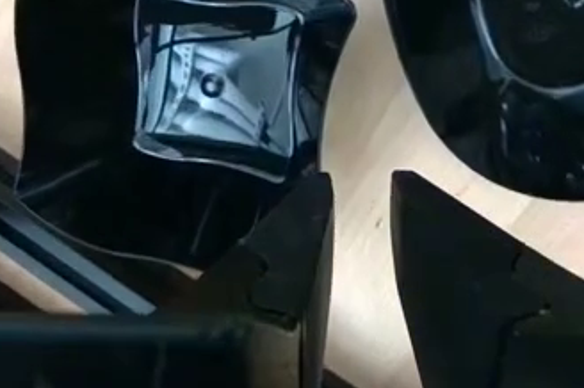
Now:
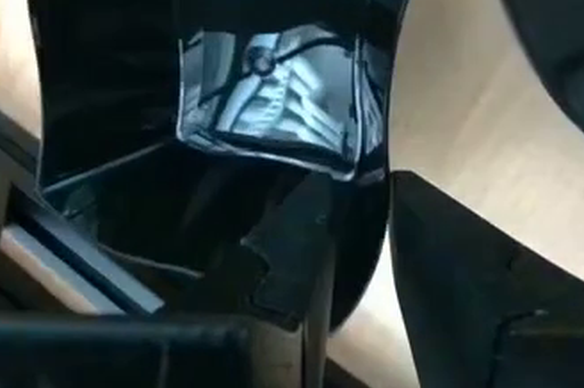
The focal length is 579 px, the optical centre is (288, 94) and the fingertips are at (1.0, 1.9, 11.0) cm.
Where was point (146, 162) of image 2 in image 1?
[109, 168]
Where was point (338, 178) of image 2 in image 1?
[273, 181]
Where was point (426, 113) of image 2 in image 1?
[343, 129]
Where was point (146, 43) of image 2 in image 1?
[112, 69]
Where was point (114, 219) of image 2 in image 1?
[81, 216]
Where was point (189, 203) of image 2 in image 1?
[150, 204]
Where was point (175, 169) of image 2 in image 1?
[134, 174]
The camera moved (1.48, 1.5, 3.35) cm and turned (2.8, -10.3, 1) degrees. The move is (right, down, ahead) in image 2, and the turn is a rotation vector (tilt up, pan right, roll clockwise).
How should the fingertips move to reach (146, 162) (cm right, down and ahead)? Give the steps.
In image 1: (109, 168)
Lens distortion: small
Without the rotation = (109, 168) rotated by (-2.8, 10.3, -1) degrees = (219, 196)
Parallax in x = 219 − 146 = 73 px
Pixels from centre = 219 − 288 = -69 px
Depth = (focal length × move right − pixels from centre × move ahead) ÷ parallax = (579 × 1.48 − (-69) × 3.35) ÷ 73 = (856.92 − (-231.15)) ÷ 73 = 1088.07 ÷ 73 = 14.9 cm
Right of the camera = (x − centre x) × depth ÷ focal length = (146 − 288) × 14.9 ÷ 579 = -3.7 cm
Down from the camera = (y − centre y) × depth ÷ focal length = (162 − 94) × 14.9 ÷ 579 = 1.7 cm
Offset = (right, down, depth) − fingertips = (-3.7, 1.7, 14.9) − (1.0, 1.9, 11.0) = (-4.7, -0.2, 3.9) cm
Between the fingers? no
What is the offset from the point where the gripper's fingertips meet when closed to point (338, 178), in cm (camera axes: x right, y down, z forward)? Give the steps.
In image 1: (273, 181)
Lens distortion: small
Without the rotation = (273, 181) rotated by (-2.8, 10.3, -1) degrees = (380, 211)
Parallax in x = 380 − 338 = 42 px
Pixels from centre = 380 − 288 = 92 px
Depth = (focal length × move right − pixels from centre × move ahead) ÷ parallax = (579 × 1.48 − 92 × 3.35) ÷ 42 = (856.92 − 308.2) ÷ 42 = 548.72 ÷ 42 = 13.1 cm
Right of the camera = (x − centre x) × depth ÷ focal length = (338 − 288) × 13.1 ÷ 579 = 1.1 cm
Down from the camera = (y − centre y) × depth ÷ focal length = (178 − 94) × 13.1 ÷ 579 = 1.9 cm
Offset = (right, down, depth) − fingertips = (1.1, 1.9, 13.1) − (1.0, 1.9, 11.0) = (0.1, 0.0, 2.1) cm
Between the fingers? no
